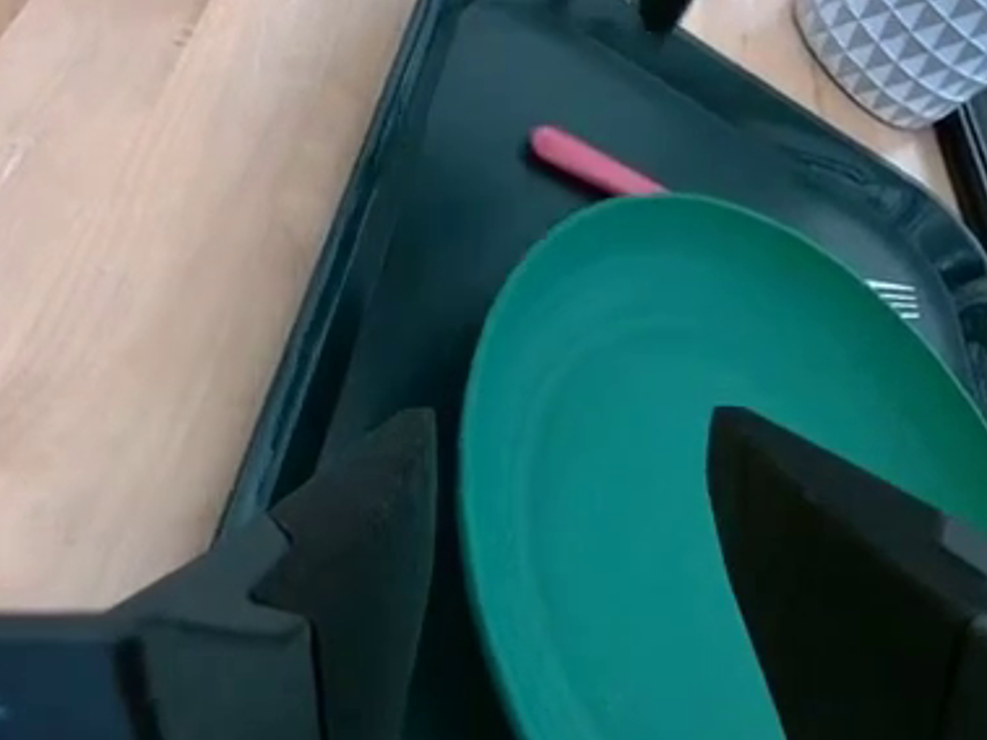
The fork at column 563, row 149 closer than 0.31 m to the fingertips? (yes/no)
yes

